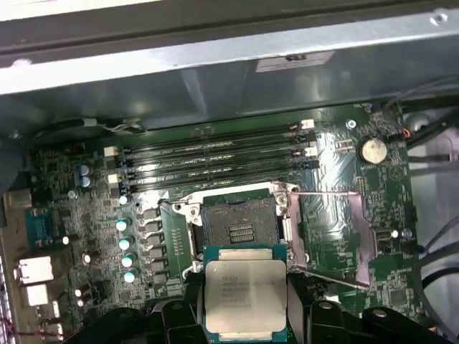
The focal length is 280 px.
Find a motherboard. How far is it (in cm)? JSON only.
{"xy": [93, 215], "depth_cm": 22.8}
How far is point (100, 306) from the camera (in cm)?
22.8
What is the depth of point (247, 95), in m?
0.164
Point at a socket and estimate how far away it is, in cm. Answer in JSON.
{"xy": [240, 230], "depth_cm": 22.8}
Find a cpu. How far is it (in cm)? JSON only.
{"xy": [244, 297], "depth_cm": 14.4}
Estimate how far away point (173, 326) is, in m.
0.093
